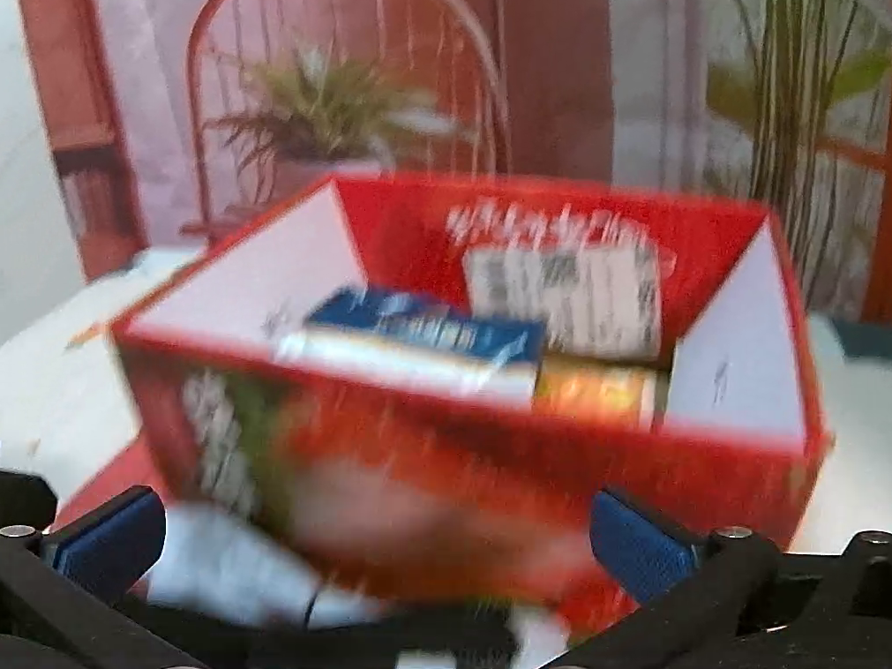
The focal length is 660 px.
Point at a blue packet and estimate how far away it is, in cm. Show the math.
Pixel: (426, 333)
Endpoints: (303, 322), (539, 365)
Span in the image = √((539 - 303)² + (365 - 322)²) = 240 px
Real span ≈ 14.5 cm
Distance = focal length · real span / span in the image = 660 · 14.5 / 240 = 39.9 cm
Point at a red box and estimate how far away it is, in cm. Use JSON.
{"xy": [479, 443], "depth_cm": 22.9}
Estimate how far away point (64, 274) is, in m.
1.214
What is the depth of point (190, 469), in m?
0.331
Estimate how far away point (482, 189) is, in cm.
42.6
